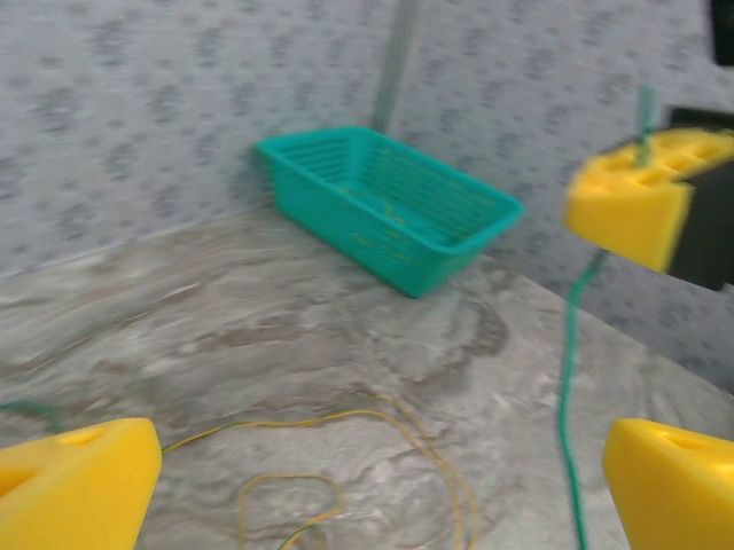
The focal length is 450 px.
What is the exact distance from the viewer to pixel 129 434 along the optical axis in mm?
85

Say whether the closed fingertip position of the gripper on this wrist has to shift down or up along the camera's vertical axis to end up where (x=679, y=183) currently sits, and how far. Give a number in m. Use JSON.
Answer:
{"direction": "up", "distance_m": 0.068}

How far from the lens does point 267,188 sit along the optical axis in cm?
74.2

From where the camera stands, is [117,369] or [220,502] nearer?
[220,502]

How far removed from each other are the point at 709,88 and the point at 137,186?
732 millimetres

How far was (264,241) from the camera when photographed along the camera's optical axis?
639mm

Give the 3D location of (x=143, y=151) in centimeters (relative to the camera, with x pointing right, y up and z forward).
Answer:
(-27.7, 15.0, 54.2)

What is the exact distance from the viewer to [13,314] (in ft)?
1.421

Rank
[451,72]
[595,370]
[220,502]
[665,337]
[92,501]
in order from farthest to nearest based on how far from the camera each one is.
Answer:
[451,72] → [665,337] → [595,370] → [220,502] → [92,501]

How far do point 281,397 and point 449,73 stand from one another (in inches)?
24.18

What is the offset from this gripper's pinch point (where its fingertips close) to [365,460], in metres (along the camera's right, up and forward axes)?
(-0.008, -0.127, 0.302)

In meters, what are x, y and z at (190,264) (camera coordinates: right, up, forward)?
(-0.226, 0.015, 0.560)

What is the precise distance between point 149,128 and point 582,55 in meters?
0.593

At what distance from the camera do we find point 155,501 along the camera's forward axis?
0.327 metres

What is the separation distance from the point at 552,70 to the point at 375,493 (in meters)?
0.632

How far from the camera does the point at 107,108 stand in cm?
48.4

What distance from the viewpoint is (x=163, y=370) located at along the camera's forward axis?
1.382 ft

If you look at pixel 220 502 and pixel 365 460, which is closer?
pixel 220 502

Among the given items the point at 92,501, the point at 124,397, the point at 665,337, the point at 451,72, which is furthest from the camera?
the point at 451,72

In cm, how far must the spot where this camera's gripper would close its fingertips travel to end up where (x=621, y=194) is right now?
13.5

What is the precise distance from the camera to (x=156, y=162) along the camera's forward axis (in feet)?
1.841

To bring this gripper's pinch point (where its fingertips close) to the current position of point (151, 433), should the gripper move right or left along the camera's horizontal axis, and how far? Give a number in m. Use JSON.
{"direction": "left", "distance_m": 0.048}

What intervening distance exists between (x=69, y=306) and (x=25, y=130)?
0.178 metres

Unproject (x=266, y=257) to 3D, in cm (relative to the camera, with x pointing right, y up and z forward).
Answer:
(-14.3, 2.5, 60.9)

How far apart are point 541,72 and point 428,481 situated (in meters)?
0.606

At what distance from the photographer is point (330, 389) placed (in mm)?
451

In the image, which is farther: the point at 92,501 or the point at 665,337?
the point at 665,337
